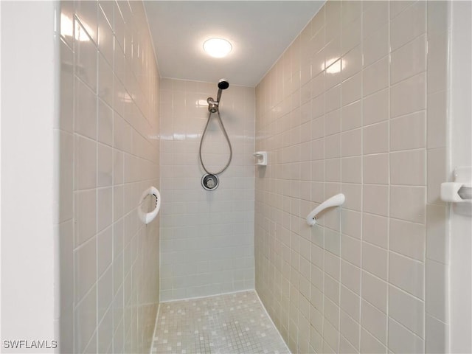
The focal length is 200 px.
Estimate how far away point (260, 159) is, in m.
1.681
